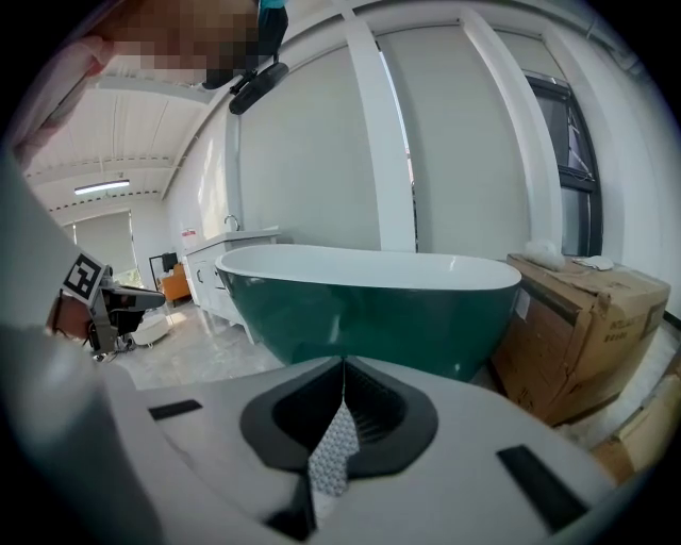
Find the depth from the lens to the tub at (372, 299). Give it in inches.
It's about 14.4 in away.

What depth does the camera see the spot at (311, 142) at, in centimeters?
Its depth is about 108.0 cm.

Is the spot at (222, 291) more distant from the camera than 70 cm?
Yes.

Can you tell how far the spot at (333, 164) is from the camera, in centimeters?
I'd say 107.3 cm.

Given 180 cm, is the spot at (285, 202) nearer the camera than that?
Yes.

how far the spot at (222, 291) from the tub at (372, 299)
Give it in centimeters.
I get 118.5 cm.

